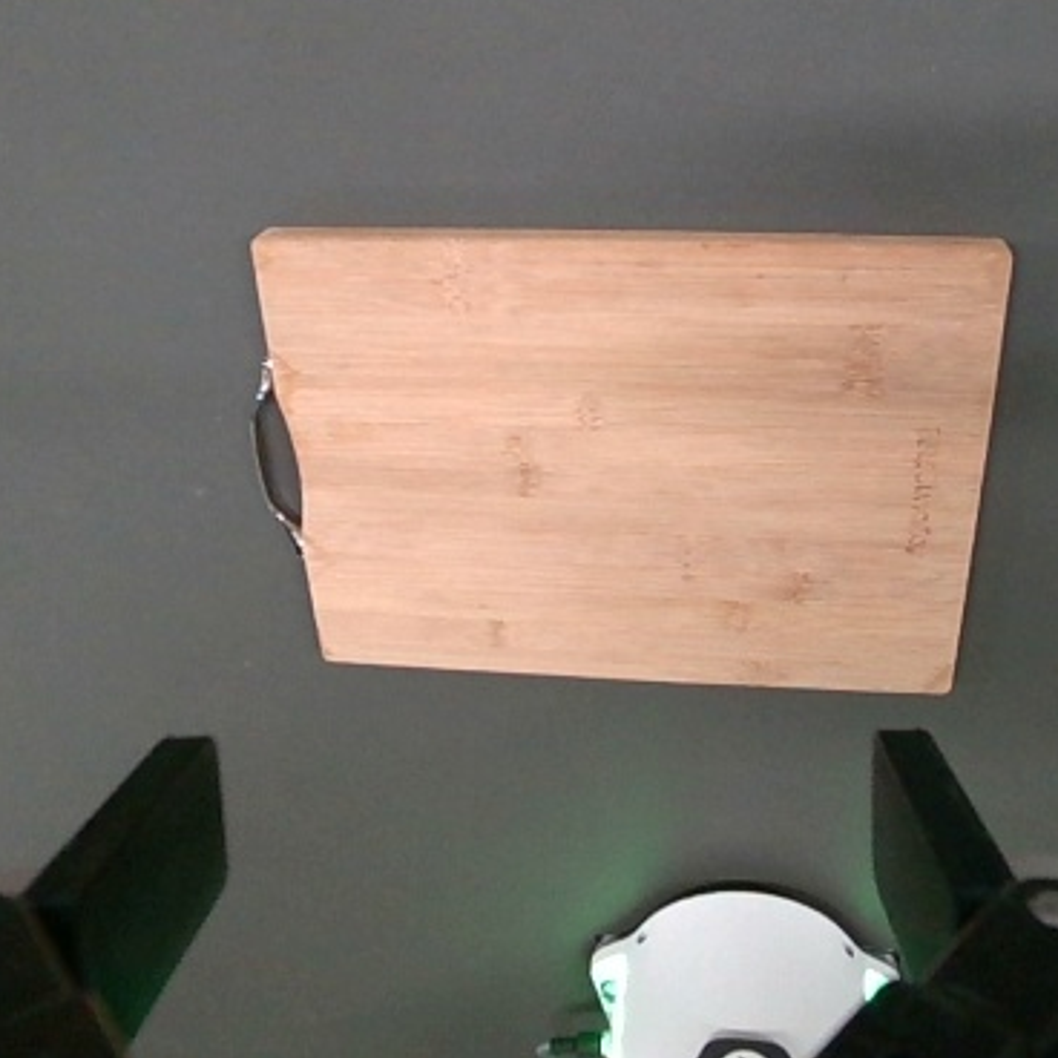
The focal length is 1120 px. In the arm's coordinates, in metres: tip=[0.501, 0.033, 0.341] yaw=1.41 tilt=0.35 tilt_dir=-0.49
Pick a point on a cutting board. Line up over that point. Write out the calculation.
Cutting board: at (636, 461)
Spot straight below the gripper: (687, 198)
Error right in the picture ~ -0.022 m
Error up in the picture ~ -0.124 m
Picture right, in the arm's axes = (cos(yaw), sin(yaw)) = (cos(1.41), sin(1.41)) = (0.160, 0.987)
Picture up, in the arm's axes = (-sin(yaw), cos(yaw)) = (-0.987, 0.160)
Move = error right * picture right + error up * picture up = -0.022 * (0.160, 0.987) + (-0.124) * (-0.987, 0.160) = (0.119, -0.042) m
New position = tip + move = (0.501, 0.033) + (0.119, -0.042) = (0.620, -0.009) m
Length of the move = sqrt(0.119**2 + (-0.042)**2) = 0.126 m
Lined up already (within 0.02 m)? 0.126 >= 0.02, so no
